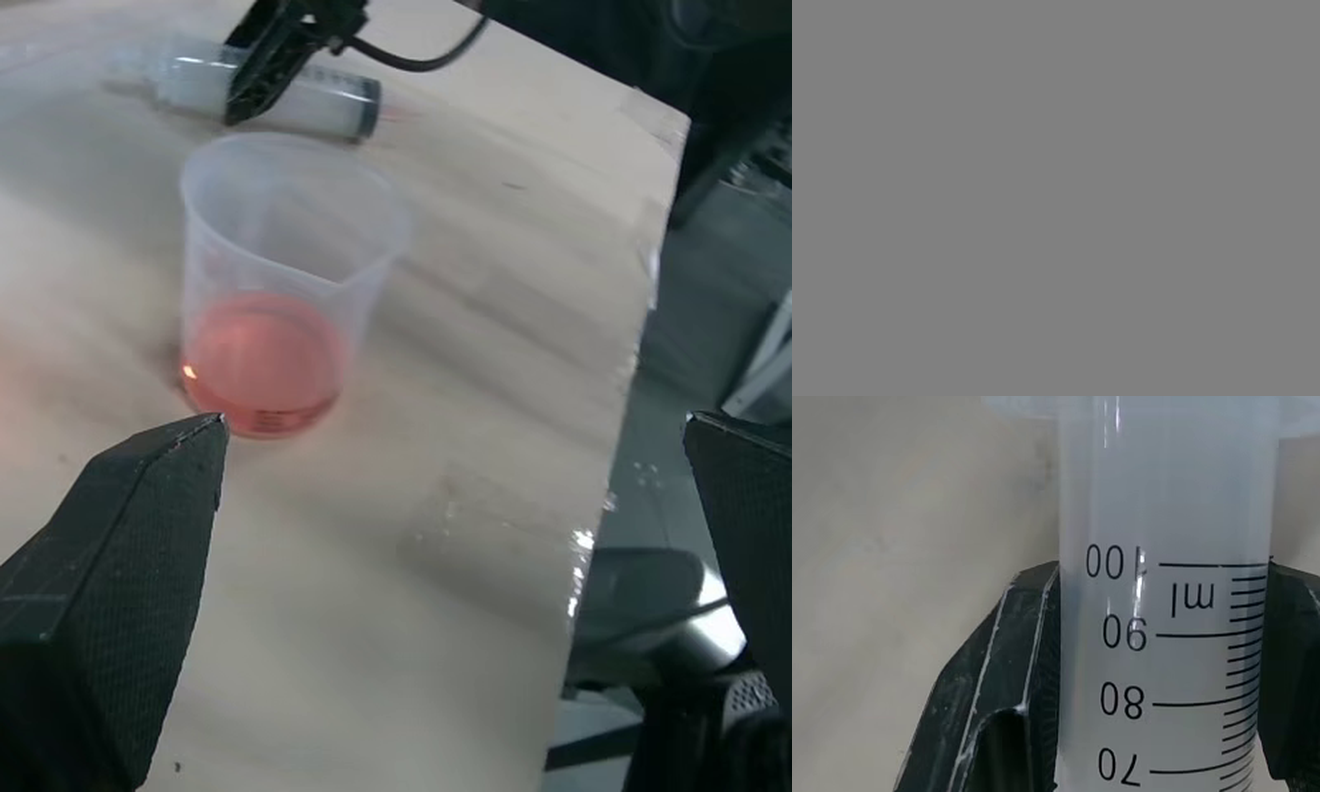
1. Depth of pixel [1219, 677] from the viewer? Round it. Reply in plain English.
Pixel [1219, 677] sits about 8 centimetres away.
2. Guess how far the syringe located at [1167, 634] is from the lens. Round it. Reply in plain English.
Maybe 7 centimetres.
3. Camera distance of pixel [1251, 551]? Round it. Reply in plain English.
It's 8 centimetres away.
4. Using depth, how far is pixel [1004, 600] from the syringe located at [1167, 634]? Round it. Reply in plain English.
Just about 3 centimetres.
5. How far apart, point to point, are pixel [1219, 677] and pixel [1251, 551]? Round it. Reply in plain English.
Estimated: 2 centimetres.
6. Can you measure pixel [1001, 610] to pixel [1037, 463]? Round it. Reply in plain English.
I get 4 centimetres.
